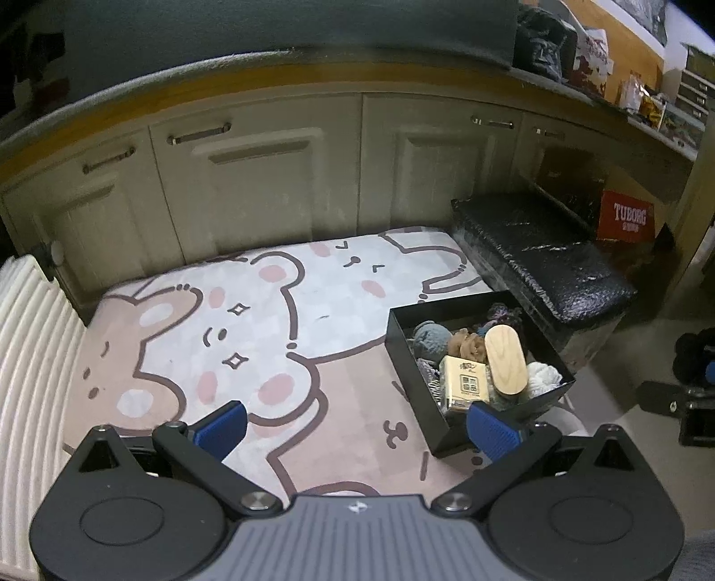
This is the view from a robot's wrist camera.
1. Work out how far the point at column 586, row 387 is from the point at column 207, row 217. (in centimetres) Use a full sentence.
The distance of the point at column 586, row 387 from the point at column 207, row 217 is about 85.6 cm.
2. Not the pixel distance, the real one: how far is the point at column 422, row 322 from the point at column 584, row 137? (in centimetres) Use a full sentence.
The segment joining the point at column 422, row 322 and the point at column 584, row 137 has a length of 71.7 cm.
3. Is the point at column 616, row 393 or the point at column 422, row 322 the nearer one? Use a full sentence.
Of the point at column 616, row 393 and the point at column 422, row 322, the camera is closer to the point at column 422, row 322.
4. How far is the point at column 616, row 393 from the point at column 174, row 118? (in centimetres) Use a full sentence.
The point at column 616, row 393 and the point at column 174, row 118 are 104.3 cm apart.
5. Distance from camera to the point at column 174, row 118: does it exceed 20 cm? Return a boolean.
True
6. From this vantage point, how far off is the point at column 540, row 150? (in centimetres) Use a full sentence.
From the viewpoint of this photo, the point at column 540, row 150 is 64.4 cm away.
